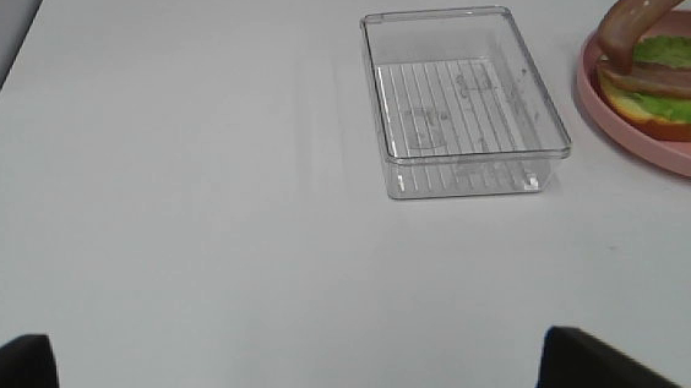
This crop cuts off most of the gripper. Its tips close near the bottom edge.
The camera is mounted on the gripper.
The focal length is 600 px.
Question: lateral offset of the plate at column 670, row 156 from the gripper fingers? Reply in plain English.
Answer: The left-right offset of the plate at column 670, row 156 with respect to the end effector is 11.3 in to the right.

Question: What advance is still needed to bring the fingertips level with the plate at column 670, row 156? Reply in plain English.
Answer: Moving straight along its axis, the tool tip reaches the level of the plate at column 670, row 156 after 13.3 in.

